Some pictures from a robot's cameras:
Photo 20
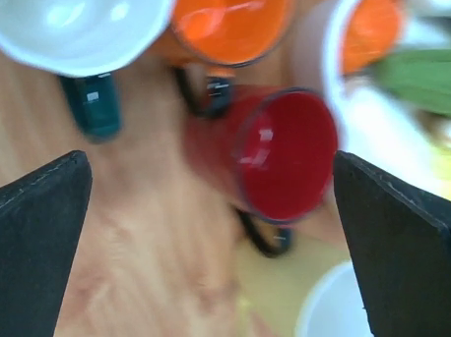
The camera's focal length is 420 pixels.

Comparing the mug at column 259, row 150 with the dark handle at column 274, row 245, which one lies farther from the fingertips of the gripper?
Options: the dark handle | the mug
the mug
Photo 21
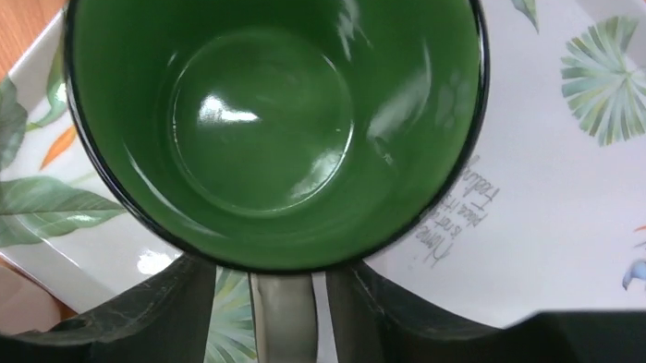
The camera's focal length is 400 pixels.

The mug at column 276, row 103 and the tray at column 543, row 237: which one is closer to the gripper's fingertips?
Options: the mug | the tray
the mug
